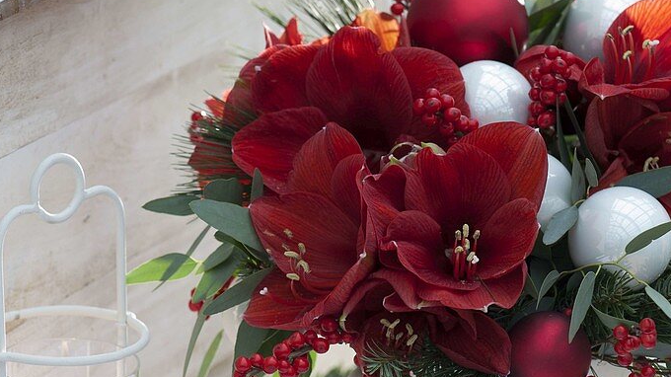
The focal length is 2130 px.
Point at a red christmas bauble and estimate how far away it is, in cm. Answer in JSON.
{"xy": [469, 16], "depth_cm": 141.0}
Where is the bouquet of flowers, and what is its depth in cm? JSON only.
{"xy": [516, 205], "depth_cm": 128.4}
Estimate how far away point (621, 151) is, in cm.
137.6
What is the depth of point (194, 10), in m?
1.583
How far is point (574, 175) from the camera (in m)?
1.366
